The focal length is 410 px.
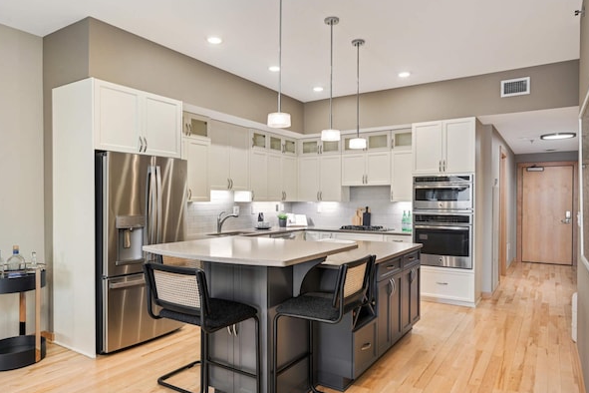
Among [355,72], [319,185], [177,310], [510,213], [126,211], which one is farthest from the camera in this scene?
[510,213]

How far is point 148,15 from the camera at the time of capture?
3.47 m

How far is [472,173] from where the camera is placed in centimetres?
506

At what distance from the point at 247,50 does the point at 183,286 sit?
2.86m

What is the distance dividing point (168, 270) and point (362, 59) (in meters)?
3.33

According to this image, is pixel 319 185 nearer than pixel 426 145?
No

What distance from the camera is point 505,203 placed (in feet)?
24.7

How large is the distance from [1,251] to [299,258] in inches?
117

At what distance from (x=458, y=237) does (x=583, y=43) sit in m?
2.62

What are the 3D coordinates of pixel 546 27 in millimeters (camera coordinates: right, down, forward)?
(2265, -1517, 3701)

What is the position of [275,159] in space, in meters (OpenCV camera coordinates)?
(-0.29, -0.57, 6.25)

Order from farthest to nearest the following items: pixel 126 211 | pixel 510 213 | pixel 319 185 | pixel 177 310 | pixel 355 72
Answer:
pixel 510 213
pixel 319 185
pixel 355 72
pixel 126 211
pixel 177 310

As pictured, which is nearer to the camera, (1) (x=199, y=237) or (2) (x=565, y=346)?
(2) (x=565, y=346)

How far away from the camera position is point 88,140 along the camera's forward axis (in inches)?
134

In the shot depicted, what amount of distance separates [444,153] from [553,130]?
2040mm

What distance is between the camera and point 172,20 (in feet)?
11.7

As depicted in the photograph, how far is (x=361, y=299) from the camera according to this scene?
2571 mm

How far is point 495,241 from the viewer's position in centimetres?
607

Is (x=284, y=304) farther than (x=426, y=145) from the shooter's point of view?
No

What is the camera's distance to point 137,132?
3.72m

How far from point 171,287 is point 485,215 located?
475cm

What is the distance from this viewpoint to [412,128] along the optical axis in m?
5.58

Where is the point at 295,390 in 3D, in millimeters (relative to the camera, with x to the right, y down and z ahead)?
(6, 1289, 2713)
